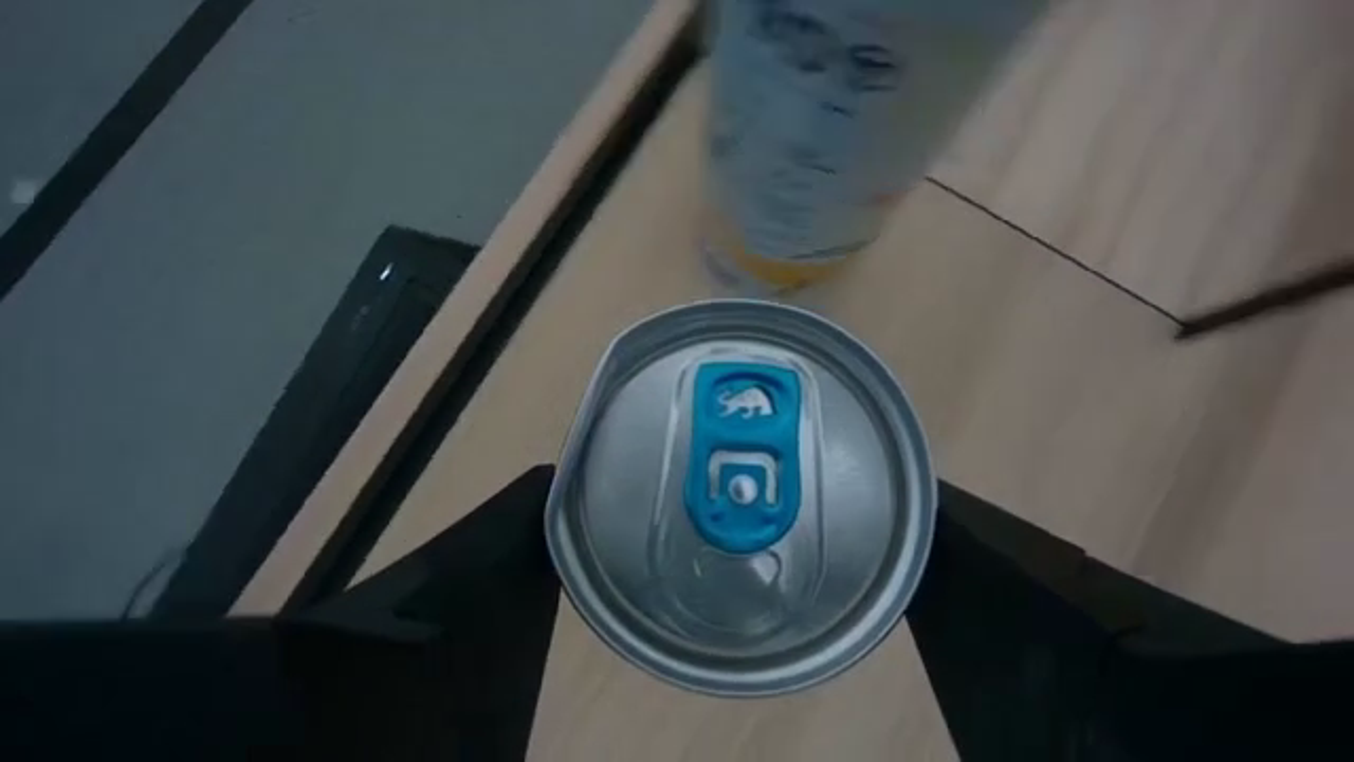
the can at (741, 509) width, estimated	46 mm
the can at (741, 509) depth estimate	82 mm
